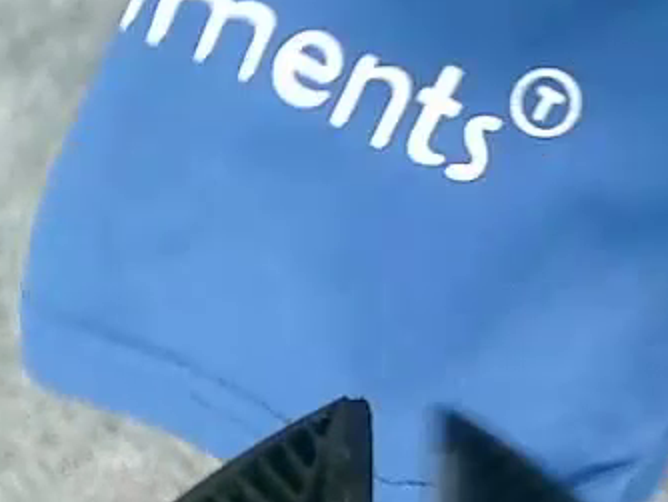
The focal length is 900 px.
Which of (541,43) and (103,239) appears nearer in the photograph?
(541,43)

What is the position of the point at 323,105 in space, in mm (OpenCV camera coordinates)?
(-2, -31, 193)

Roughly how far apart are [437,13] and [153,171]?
7.1 cm

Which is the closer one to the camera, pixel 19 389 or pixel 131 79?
pixel 131 79

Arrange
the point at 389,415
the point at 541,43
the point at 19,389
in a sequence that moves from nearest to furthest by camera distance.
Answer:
1. the point at 541,43
2. the point at 389,415
3. the point at 19,389

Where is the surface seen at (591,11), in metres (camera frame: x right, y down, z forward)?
(0.051, -0.048, 0.178)

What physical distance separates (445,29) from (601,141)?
0.040 m

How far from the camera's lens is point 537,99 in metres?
0.184

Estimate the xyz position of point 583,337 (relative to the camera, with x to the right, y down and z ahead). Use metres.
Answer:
(0.056, 0.019, 0.197)

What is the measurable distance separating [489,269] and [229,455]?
8.0cm

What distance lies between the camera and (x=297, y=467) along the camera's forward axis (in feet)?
0.379

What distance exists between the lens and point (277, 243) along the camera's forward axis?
0.204 m

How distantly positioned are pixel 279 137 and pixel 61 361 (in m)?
0.079

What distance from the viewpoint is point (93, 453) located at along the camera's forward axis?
23.3 cm

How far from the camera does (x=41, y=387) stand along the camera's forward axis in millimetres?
230

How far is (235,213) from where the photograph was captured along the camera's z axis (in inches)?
8.04

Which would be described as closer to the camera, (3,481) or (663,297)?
(663,297)

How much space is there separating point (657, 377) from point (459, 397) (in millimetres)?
45

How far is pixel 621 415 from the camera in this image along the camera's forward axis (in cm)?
20.0

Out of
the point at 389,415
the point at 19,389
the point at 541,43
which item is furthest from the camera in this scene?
the point at 19,389

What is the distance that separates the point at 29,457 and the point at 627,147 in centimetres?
16.5

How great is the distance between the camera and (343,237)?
0.201 metres

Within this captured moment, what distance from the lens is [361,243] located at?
0.659ft
